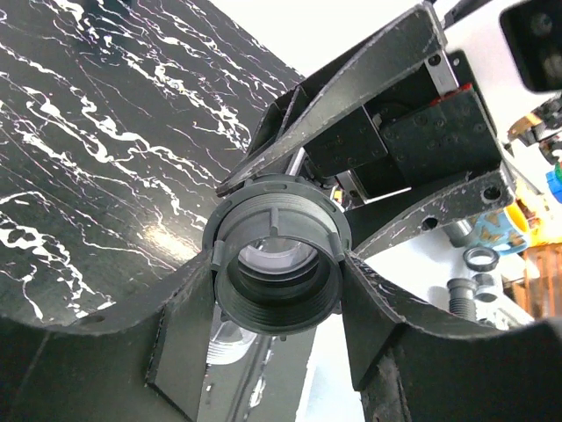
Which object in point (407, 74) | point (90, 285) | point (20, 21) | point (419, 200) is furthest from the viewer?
point (20, 21)

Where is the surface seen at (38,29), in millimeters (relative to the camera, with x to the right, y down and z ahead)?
(-308, -233, 428)

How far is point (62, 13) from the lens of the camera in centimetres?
46.0

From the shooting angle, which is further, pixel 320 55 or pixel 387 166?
pixel 320 55

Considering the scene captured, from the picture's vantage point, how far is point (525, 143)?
1281 mm

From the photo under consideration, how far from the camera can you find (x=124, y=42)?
497 millimetres

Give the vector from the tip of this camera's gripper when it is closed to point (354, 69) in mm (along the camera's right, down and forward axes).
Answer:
(35, -86, 6)

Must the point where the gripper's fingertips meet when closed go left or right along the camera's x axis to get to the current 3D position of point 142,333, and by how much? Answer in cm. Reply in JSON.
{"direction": "left", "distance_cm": 2.6}

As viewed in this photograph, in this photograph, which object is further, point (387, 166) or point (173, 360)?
point (387, 166)

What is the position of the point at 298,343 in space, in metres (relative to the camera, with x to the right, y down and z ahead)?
(0.020, 0.162, 0.428)

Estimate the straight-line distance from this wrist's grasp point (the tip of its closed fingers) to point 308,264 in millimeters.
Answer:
18

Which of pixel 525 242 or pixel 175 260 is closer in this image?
pixel 175 260

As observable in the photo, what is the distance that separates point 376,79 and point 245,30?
62.7 centimetres

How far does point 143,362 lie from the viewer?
0.068 meters

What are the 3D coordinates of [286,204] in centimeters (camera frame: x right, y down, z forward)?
(0.2, -0.4, 14.1)

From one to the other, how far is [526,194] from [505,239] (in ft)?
2.427

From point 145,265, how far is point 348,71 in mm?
305

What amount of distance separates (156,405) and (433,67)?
178 mm

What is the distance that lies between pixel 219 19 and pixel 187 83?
0.710ft

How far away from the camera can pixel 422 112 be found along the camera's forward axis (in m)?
0.174

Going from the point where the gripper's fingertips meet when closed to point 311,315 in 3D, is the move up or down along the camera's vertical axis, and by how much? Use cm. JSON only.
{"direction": "down", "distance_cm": 2.3}

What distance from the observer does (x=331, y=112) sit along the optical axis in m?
0.160

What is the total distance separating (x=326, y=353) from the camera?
0.446 metres

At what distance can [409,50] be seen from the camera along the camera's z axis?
149 mm

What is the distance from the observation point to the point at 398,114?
19.0 centimetres

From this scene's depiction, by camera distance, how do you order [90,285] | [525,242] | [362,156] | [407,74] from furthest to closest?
[525,242] > [90,285] > [362,156] > [407,74]

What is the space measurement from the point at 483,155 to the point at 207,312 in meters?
0.152
